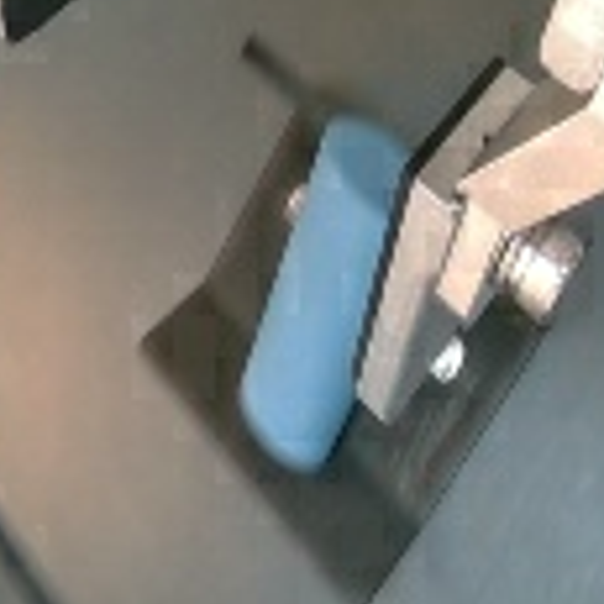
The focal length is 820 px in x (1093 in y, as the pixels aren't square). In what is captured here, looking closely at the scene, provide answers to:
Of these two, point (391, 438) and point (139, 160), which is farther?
point (139, 160)

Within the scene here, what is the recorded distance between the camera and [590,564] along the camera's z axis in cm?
32.1

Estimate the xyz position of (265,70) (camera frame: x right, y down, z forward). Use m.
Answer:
(-0.013, -0.061, 0.291)

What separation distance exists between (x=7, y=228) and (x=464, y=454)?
0.23 meters

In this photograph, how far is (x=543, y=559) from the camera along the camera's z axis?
12.83 inches

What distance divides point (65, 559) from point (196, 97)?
17.9 centimetres

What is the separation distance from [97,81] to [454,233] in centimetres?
30.6

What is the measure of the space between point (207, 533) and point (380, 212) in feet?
0.52

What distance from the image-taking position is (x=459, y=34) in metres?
0.34

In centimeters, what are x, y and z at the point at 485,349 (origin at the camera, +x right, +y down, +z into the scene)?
(6.8, 1.4, 32.7)

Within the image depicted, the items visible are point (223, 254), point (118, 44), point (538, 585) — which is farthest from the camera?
point (118, 44)

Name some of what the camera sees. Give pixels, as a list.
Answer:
- fixture (344, 328)

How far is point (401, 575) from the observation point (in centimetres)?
34.1

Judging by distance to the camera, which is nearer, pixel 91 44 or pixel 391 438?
pixel 391 438

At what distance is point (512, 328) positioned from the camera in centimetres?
32.2

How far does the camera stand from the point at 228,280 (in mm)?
359

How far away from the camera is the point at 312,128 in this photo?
1.149ft

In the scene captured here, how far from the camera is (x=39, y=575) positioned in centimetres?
39.2
